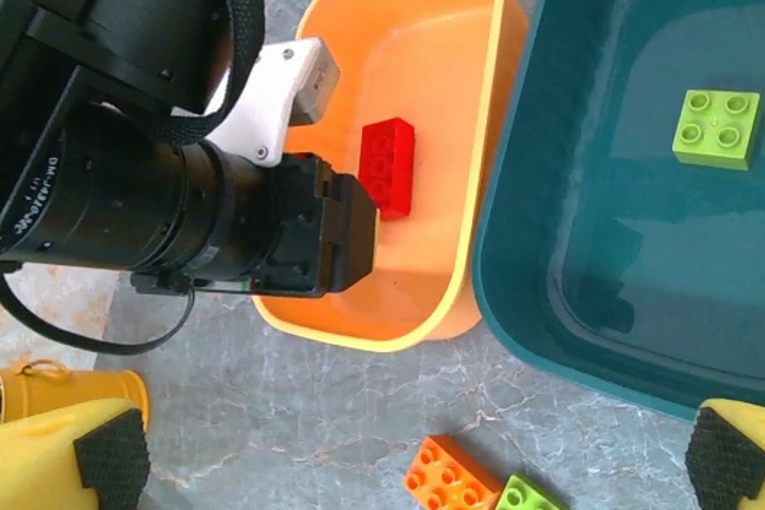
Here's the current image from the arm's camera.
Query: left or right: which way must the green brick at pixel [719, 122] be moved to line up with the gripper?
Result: left
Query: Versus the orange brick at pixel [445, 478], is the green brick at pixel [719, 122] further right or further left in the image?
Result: right
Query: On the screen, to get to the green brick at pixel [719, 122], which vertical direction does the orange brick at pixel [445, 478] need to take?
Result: up
